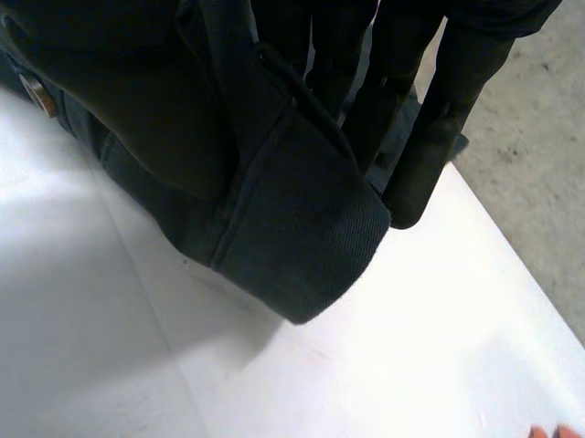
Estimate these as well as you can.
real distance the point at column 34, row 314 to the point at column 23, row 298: 0.6 centimeters
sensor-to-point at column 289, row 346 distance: 17.2 centimeters
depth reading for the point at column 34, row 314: 11.7 centimeters
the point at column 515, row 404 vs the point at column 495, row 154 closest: the point at column 515, row 404
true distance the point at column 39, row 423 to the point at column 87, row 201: 8.0 centimeters
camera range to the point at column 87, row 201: 14.6 centimeters
